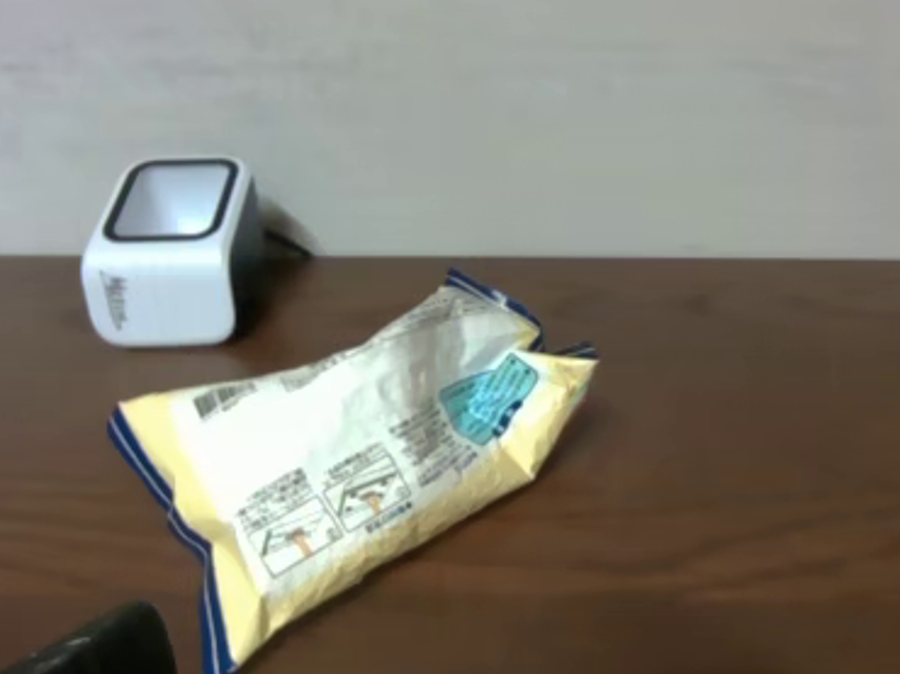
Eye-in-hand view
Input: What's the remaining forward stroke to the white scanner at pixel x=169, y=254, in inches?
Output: Looking down the gripper's axis, the fingertips are behind the white scanner at pixel x=169, y=254 by 14.9 inches.
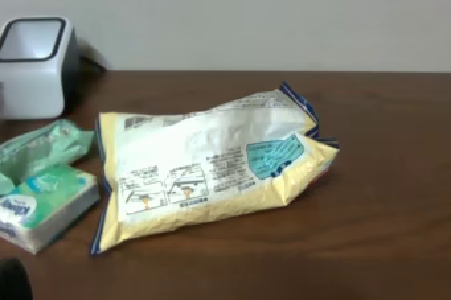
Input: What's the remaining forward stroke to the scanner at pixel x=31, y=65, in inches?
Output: Looking down the gripper's axis, the fingertips are behind the scanner at pixel x=31, y=65 by 15.0 inches.
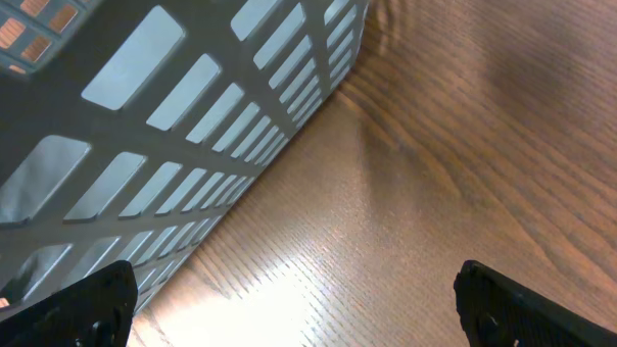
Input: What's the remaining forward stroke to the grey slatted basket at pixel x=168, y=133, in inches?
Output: Looking down the gripper's axis, the fingertips are behind the grey slatted basket at pixel x=168, y=133 by 0.9 inches.
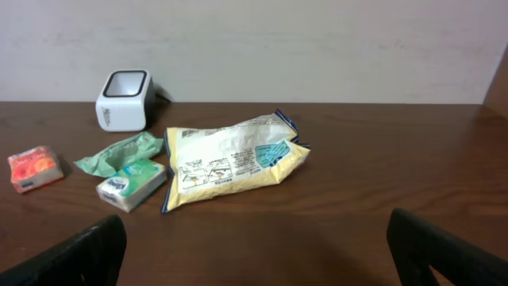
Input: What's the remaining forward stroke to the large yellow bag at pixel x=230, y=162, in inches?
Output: Looking down the gripper's axis, the fingertips are behind the large yellow bag at pixel x=230, y=162 by 8.5 inches.
